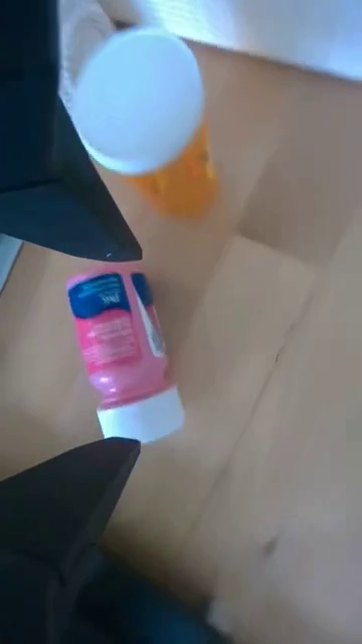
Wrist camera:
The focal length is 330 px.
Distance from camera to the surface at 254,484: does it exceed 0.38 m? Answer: no
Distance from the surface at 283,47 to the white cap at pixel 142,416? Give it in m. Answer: 0.177
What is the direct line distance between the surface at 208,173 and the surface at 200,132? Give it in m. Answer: 0.036
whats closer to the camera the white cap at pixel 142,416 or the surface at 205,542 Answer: white cap at pixel 142,416
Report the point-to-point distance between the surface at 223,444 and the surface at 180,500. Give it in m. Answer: 0.039
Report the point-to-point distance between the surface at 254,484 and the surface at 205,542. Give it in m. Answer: 0.041
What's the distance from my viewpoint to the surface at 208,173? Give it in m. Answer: 0.147
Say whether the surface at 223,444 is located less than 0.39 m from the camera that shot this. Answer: yes
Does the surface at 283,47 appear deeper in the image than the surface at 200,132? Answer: yes
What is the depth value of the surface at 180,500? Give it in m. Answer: 0.171
